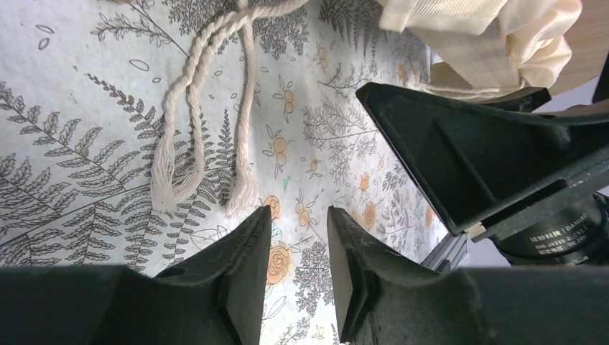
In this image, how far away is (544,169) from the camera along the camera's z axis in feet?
0.46

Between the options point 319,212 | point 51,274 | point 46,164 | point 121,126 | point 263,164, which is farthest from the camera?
point 319,212

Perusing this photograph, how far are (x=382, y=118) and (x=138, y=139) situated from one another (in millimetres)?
115

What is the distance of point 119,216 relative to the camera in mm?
133

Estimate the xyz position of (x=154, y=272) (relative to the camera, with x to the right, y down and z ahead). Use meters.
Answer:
(-0.072, 0.046, 0.146)

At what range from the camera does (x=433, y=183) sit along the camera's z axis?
154mm

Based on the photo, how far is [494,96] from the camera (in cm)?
42.1

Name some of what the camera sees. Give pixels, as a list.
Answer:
- cream cord (247,108)

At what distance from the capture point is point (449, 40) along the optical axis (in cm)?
23.0

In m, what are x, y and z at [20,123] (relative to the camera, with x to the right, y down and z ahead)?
(-0.100, -0.018, 0.107)

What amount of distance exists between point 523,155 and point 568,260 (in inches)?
2.83

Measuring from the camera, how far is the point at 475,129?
0.15 metres

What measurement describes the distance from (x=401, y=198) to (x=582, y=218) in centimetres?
24.4

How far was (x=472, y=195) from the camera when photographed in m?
0.15

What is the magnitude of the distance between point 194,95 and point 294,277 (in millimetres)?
146

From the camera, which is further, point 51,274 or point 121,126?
point 121,126

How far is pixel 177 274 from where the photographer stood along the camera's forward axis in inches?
2.68

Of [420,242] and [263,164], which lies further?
[420,242]
